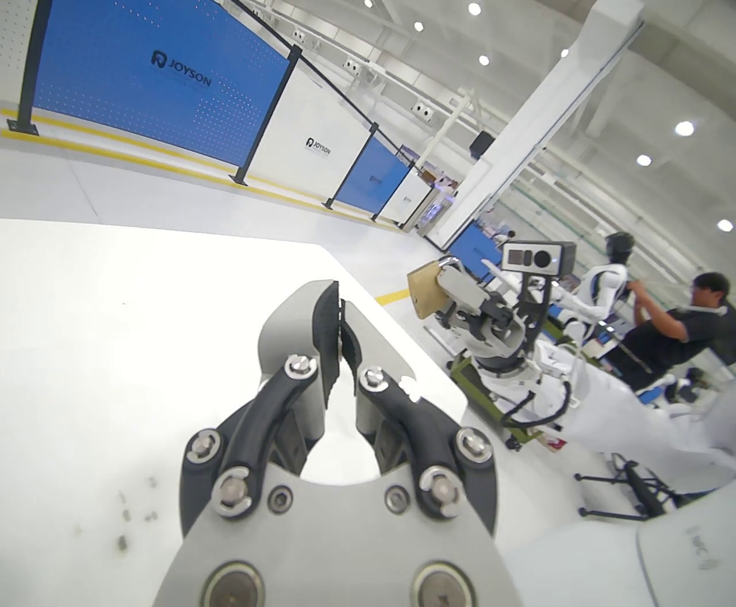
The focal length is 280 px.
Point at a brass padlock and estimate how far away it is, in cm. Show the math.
Pixel: (424, 291)
Edge pixels: (420, 266), (436, 312)
Apparent size = sqrt((436 - 420)^2 + (312 - 266)^2) = 49 px
Physical size: about 4.7 cm
Distance = focal length * physical size / apparent size = 280 * 4.7 / 49 = 26.9 cm
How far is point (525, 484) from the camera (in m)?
1.68
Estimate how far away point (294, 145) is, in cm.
267.5
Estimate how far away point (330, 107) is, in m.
2.61
